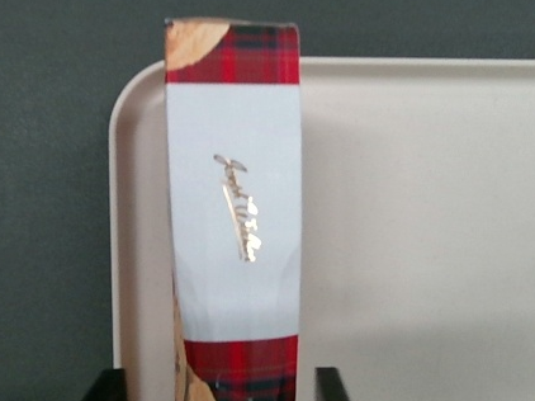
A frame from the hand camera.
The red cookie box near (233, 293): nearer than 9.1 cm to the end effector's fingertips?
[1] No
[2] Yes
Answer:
[2]
